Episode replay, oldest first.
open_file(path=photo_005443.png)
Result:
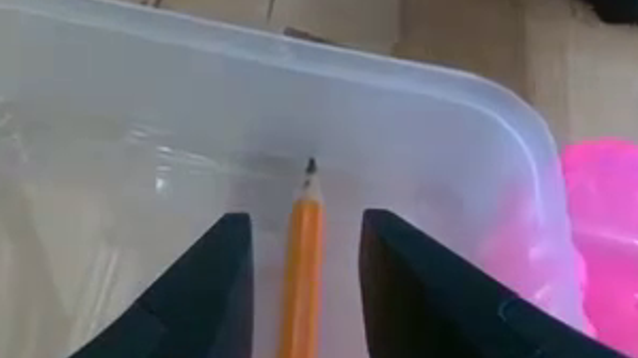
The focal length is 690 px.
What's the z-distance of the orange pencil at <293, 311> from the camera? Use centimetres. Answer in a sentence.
The estimated depth of the orange pencil at <293, 311> from the camera is 14.7 centimeters.

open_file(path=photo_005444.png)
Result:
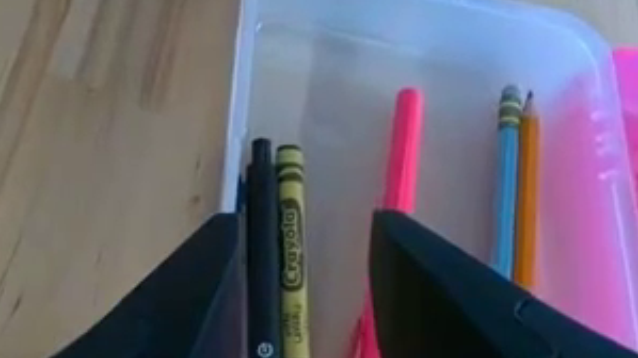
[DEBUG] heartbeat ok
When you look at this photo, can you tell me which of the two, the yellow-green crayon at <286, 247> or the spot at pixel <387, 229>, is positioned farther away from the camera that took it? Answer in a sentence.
Of the yellow-green crayon at <286, 247> and the spot at pixel <387, 229>, the one sitting further away is the yellow-green crayon at <286, 247>.

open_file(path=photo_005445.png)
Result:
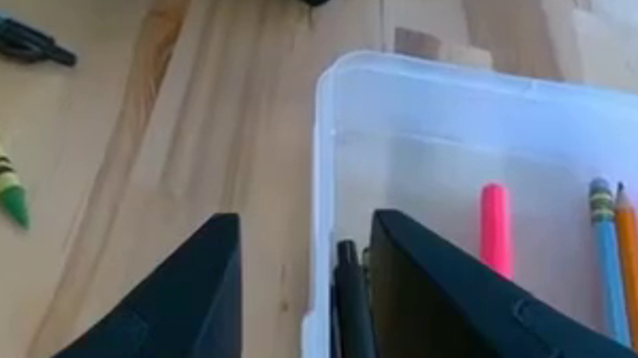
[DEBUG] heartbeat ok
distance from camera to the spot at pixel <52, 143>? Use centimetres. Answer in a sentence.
The spot at pixel <52, 143> sits 22.0 centimeters from the camera.

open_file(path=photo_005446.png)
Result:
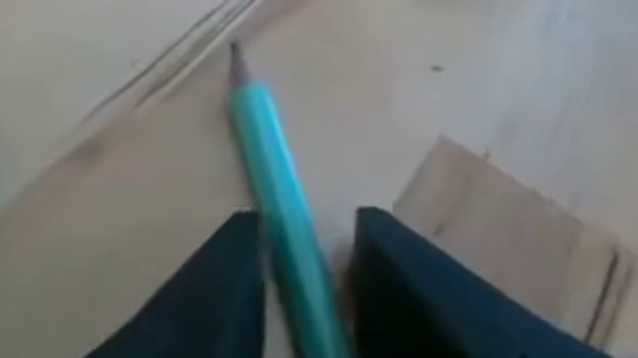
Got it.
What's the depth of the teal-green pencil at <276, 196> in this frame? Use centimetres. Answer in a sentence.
In camera coordinates, the teal-green pencil at <276, 196> has a depth of 11.5 centimeters.

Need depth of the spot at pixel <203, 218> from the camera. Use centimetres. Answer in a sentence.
In camera coordinates, the spot at pixel <203, 218> has a depth of 11.5 centimeters.

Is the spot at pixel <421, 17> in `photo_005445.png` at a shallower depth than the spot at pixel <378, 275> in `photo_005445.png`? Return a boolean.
False

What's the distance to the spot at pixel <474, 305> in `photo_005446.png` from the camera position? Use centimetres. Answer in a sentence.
The z-distance from the camera to the spot at pixel <474, 305> in `photo_005446.png` is 7.6 centimeters.

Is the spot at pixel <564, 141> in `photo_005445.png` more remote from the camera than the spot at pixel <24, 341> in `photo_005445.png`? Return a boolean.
True

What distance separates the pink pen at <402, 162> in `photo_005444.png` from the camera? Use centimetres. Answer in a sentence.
The distance between the lens and the pink pen at <402, 162> in `photo_005444.png` is 24.1 centimeters.

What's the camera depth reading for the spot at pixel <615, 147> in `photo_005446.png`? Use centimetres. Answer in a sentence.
The scene depth at the spot at pixel <615, 147> in `photo_005446.png` is 13.6 centimeters.

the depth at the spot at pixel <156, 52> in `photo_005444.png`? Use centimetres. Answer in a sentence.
The scene depth at the spot at pixel <156, 52> in `photo_005444.png` is 22.8 centimeters.

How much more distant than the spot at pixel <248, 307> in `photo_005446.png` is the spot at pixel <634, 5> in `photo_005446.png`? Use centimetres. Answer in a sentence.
Measured from the camera, the spot at pixel <634, 5> in `photo_005446.png` sits behind the spot at pixel <248, 307> in `photo_005446.png` by 7.6 centimeters.

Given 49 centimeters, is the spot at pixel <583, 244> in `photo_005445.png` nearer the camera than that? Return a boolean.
True

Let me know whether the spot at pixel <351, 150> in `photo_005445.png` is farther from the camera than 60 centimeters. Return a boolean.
False

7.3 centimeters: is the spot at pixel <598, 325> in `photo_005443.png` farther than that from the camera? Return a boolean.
True

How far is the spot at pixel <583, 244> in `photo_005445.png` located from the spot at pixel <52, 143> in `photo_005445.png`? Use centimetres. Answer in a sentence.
The spot at pixel <583, 244> in `photo_005445.png` and the spot at pixel <52, 143> in `photo_005445.png` sit about 18.6 centimeters from each other.

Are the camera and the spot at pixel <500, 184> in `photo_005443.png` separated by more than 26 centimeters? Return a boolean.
False

